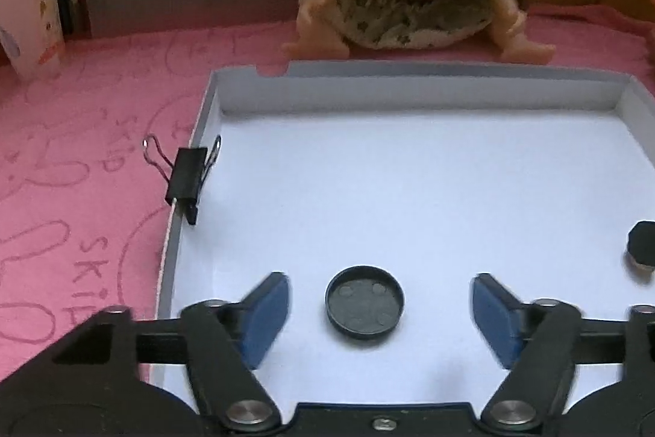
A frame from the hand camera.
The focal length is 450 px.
[request] Scanning the photo from right to left, which object comes up first: the black binder clip or the round black cap at [365, 302]?
[reply] the round black cap
[request] Would you be wrong to say the black binder clip is in neither the centre nor the left of the picture?
[reply] yes
